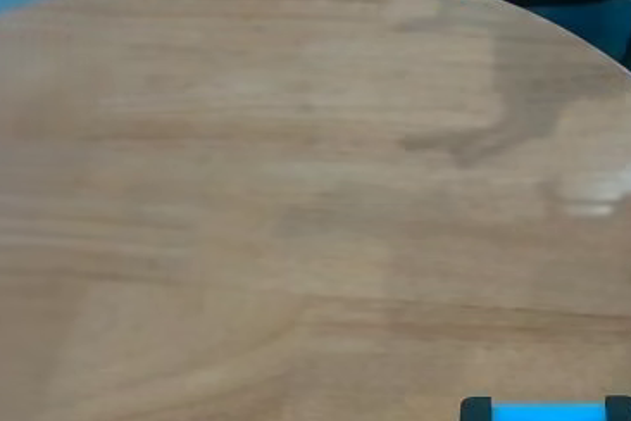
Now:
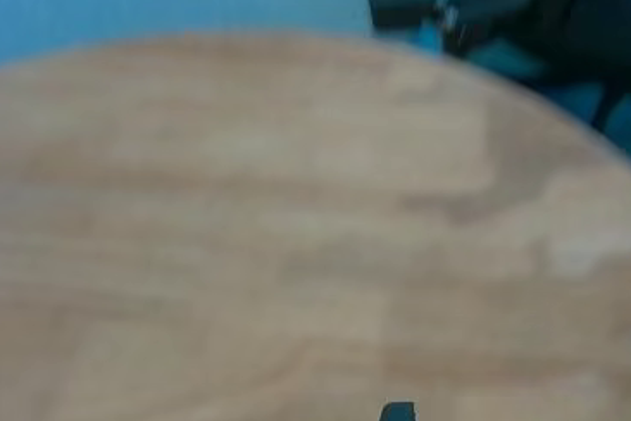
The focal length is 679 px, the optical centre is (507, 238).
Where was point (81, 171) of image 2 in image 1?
[71, 127]
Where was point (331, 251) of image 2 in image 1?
[330, 200]
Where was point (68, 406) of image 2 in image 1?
[67, 374]
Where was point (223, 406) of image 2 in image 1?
[221, 370]
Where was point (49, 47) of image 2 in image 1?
out of view
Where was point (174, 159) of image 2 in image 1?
[165, 109]
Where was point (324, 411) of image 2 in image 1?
[325, 372]
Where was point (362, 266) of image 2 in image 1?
[362, 216]
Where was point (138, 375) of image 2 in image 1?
[136, 340]
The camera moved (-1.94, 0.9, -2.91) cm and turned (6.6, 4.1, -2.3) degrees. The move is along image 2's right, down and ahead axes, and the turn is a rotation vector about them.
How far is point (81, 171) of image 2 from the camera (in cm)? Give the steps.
Same point in image 1: (71, 127)
Lens distortion: small
Without the rotation = (71, 127) rotated by (-6.6, -4.1, 2.3) degrees = (9, 184)
Shift in x = 9 − 81 = -72 px
Pixels from centre = 9 − 507 = -498 px
Depth = (focal length × move right − pixels from centre × move ahead) ÷ shift = (679 × (-1.94) − (-498) × (-2.91)) ÷ (-72) = (-1317.26 − 1449.18) ÷ (-72) = -2766.44 ÷ (-72) = 38.4 cm
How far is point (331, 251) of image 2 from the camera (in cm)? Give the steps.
Same point in image 1: (330, 200)
Lens distortion: small
Without the rotation = (330, 200) rotated by (-6.6, -4.1, 2.3) degrees = (277, 270)
Shift in x = 277 − 331 = -54 px
Pixels from centre = 277 − 507 = -230 px
Depth = (focal length × move right − pixels from centre × move ahead) ÷ shift = (679 × (-1.94) − (-230) × (-2.91)) ÷ (-54) = (-1317.26 − 669.3) ÷ (-54) = -1986.56 ÷ (-54) = 36.8 cm
